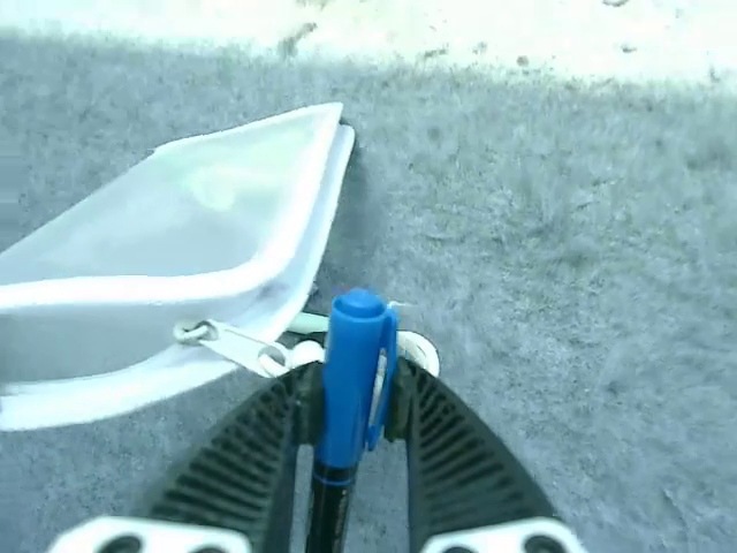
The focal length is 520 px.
* **the spot at pixel (263, 58) or the spot at pixel (640, 138) in front:** The spot at pixel (640, 138).
* **the spot at pixel (540, 199) depth (from camera):** 0.275 m.
* **camera depth of the spot at pixel (466, 380):** 0.277 m.
